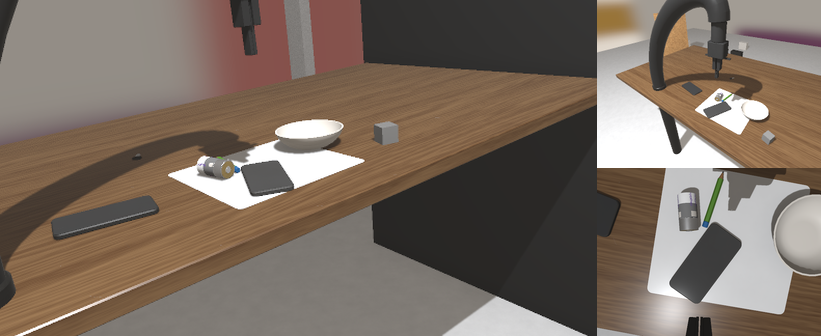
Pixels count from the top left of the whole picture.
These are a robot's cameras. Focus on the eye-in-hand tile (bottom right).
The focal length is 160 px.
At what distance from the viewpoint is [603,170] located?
280mm

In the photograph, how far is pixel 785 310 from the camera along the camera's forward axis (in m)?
0.312

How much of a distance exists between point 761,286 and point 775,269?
0.042 metres

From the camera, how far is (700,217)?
0.292 meters

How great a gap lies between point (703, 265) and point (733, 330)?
0.143 meters

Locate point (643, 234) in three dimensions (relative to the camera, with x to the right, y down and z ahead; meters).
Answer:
(-0.122, -0.033, 0.292)

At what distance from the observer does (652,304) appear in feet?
0.995

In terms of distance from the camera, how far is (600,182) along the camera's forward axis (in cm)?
28.2

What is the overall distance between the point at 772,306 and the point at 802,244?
0.430 ft

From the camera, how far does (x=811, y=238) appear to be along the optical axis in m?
0.297

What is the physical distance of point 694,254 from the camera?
289 mm

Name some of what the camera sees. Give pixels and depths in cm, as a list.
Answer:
- battery (687, 211): 25.8 cm
- bowl (811, 235): 29.7 cm
- phone (705, 263): 29.1 cm
- pencil (713, 201): 28.0 cm

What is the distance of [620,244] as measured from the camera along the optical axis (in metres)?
0.292

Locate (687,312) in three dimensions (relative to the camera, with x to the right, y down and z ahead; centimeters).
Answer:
(-4.2, 11.6, 30.6)

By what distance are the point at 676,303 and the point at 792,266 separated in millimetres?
221
